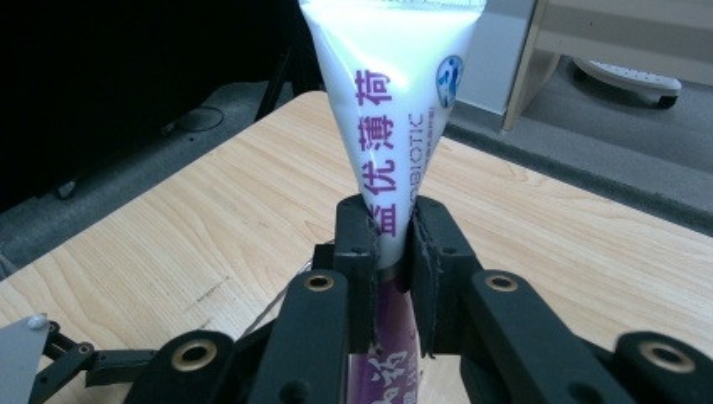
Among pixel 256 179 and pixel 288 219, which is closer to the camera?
pixel 288 219

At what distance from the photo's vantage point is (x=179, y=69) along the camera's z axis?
53.07 inches

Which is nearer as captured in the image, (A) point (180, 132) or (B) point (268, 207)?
(B) point (268, 207)

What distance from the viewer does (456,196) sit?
34.2 cm

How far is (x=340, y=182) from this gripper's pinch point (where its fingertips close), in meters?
0.251

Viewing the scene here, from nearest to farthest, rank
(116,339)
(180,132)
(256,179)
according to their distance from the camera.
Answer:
(116,339), (256,179), (180,132)

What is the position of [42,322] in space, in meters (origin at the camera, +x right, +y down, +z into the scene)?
(-0.126, 0.049, 0.146)

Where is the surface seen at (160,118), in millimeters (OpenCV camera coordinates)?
(-743, -316, 1384)

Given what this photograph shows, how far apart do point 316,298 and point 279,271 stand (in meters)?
0.235

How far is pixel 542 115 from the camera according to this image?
1444mm

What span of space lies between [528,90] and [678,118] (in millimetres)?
588

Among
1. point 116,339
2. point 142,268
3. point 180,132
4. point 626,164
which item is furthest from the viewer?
point 180,132

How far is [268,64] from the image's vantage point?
1639mm

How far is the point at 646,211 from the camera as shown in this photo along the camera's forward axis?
1.082 meters

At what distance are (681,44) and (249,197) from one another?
3.939ft

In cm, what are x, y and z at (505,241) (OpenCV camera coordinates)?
(12.4, 3.3, 30.3)

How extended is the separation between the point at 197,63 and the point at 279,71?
1.052 feet

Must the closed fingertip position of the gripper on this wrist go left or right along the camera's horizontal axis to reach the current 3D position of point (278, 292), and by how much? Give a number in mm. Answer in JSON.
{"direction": "left", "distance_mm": 68}

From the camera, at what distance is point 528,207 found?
328 mm

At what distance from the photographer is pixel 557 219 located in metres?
0.317

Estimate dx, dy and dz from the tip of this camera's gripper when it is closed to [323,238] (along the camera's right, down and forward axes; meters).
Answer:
(-0.036, 0.025, 0.201)

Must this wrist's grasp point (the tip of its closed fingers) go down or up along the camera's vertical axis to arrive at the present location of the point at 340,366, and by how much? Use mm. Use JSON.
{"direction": "down", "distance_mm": 17}

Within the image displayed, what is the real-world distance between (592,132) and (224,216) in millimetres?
1455

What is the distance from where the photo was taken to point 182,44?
130.7 cm

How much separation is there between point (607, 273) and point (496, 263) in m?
0.083

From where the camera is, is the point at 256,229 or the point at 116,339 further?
the point at 256,229

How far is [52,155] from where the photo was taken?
1160 mm
